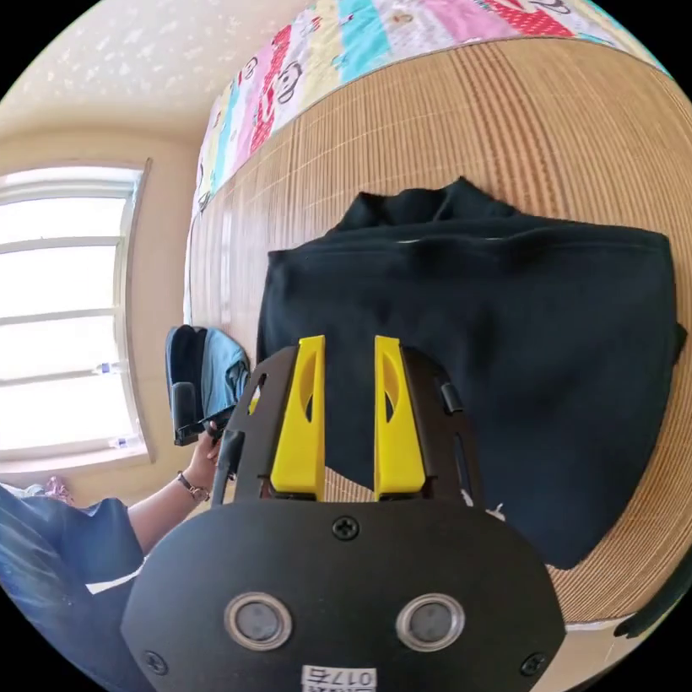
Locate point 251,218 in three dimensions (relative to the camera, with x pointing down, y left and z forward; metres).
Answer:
(-0.294, 0.219, 0.475)

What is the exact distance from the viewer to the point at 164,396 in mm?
1217

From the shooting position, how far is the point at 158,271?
3.634 ft

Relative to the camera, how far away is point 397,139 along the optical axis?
0.766 ft

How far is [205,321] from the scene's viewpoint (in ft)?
2.395

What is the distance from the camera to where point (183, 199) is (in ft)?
3.662

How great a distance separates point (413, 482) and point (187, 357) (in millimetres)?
794

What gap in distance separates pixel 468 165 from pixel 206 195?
3.165ft

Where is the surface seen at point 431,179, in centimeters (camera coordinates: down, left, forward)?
(-18.7, -9.7, 21.8)

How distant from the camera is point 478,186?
0.187m

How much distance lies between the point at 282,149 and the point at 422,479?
58.0cm

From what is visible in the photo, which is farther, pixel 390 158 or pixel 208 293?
pixel 208 293

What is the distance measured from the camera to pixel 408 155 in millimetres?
229

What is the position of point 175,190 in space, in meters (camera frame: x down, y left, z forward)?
(-0.988, 1.075, 1.066)

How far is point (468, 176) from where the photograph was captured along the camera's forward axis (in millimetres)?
191

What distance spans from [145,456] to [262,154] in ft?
5.903

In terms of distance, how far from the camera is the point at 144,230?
0.999 metres

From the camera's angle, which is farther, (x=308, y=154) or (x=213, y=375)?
(x=213, y=375)

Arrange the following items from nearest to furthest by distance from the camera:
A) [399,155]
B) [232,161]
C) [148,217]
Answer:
[399,155], [232,161], [148,217]

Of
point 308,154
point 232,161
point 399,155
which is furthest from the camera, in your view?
point 232,161

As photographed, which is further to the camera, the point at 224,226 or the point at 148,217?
the point at 148,217

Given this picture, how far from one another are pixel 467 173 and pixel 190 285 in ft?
3.371

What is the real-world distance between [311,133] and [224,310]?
0.480m
